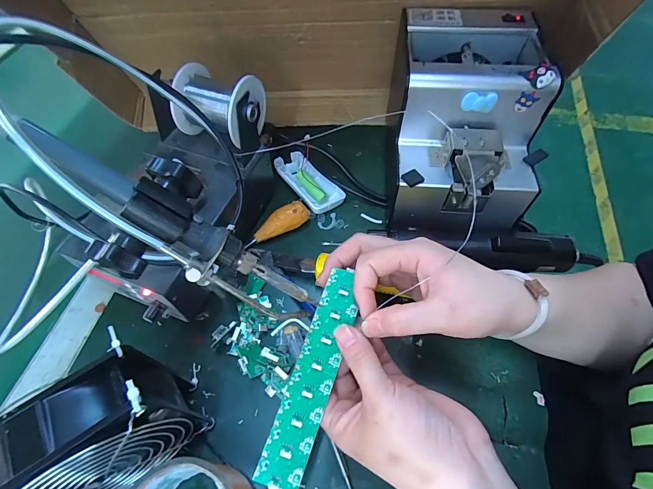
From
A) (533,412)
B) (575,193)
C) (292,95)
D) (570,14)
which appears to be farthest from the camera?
(575,193)

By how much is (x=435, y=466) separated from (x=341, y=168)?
12.49 inches

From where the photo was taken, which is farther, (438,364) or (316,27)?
(316,27)

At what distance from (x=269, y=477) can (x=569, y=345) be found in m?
0.26

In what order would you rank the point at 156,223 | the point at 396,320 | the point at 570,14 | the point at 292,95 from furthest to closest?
the point at 292,95 → the point at 570,14 → the point at 396,320 → the point at 156,223

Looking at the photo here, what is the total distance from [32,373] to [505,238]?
45.1 cm

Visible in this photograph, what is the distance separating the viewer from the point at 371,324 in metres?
0.25

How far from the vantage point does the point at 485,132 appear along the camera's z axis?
31.0cm

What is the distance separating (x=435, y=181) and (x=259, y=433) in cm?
26.2

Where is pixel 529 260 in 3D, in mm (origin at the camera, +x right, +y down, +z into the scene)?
(193, 15, 330)

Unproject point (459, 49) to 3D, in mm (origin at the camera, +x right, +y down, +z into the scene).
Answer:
(132, -194, 345)

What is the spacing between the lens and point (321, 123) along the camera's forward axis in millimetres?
476

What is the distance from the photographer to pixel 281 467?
231 millimetres

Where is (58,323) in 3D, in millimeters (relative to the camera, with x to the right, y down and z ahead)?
(-260, 77, 336)

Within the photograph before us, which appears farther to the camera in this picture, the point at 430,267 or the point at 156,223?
the point at 430,267

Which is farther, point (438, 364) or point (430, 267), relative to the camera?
point (438, 364)

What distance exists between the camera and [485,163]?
307mm

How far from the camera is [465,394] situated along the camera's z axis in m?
0.29

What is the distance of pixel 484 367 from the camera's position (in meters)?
0.31

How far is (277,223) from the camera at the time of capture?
36.8 cm

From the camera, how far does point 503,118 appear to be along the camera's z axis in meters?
0.31

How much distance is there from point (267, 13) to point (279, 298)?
291mm

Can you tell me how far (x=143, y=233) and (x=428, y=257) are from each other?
18.1cm
